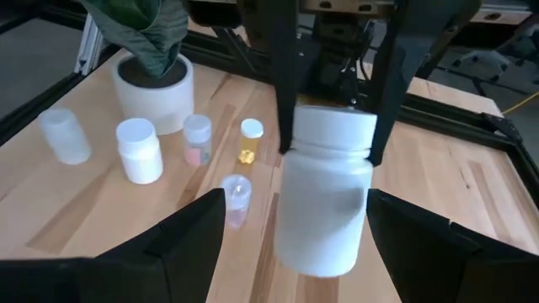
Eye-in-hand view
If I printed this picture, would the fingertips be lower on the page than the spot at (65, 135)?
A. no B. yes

B. yes

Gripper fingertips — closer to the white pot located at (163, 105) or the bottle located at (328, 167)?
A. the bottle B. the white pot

A. the bottle

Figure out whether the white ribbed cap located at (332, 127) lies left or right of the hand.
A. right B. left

A. right

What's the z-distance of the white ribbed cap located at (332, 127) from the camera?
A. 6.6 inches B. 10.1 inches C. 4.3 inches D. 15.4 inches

C. 4.3 inches

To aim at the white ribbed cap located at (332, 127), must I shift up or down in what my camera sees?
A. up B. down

A. up

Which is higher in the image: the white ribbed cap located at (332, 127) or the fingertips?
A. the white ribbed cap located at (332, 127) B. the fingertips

A. the white ribbed cap located at (332, 127)

